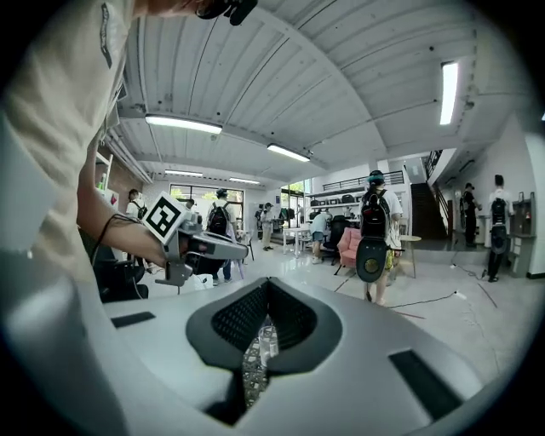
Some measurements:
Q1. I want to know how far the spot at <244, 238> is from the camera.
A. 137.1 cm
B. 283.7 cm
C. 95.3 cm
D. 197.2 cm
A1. B. 283.7 cm

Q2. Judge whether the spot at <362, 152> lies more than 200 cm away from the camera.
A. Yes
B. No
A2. A. Yes

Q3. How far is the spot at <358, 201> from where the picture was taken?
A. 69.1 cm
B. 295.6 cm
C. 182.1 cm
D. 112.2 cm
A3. B. 295.6 cm

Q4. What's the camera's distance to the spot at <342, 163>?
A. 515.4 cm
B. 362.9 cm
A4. B. 362.9 cm

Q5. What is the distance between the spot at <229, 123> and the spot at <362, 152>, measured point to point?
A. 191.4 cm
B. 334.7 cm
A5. B. 334.7 cm

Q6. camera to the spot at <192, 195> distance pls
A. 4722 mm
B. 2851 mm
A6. A. 4722 mm

